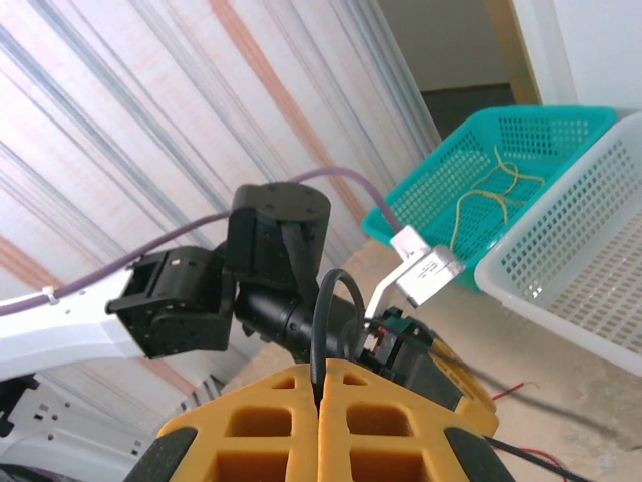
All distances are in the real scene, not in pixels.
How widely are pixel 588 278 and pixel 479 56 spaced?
97.96 inches

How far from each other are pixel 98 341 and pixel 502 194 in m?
0.67

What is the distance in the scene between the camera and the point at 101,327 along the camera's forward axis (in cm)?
29.1

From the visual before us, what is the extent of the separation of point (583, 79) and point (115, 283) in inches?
30.22

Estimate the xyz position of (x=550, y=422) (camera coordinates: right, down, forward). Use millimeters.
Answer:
(251, 199, 425)

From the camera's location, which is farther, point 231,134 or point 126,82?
point 231,134

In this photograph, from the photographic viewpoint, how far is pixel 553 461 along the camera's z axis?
397 mm

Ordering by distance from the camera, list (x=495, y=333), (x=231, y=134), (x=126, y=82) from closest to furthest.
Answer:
1. (x=495, y=333)
2. (x=126, y=82)
3. (x=231, y=134)

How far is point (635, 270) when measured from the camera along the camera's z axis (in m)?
0.48

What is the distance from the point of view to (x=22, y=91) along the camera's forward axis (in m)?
0.58

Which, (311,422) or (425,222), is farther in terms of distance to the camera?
(425,222)

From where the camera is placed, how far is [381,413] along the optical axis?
73 millimetres

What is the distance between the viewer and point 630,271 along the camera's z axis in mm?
485

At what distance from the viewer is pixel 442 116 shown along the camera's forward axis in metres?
2.78

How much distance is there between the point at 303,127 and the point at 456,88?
98.67 inches

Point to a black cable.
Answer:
(318, 342)

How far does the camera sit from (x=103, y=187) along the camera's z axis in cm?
65.7

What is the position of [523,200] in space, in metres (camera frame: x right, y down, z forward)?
(0.353, -0.066, 0.679)
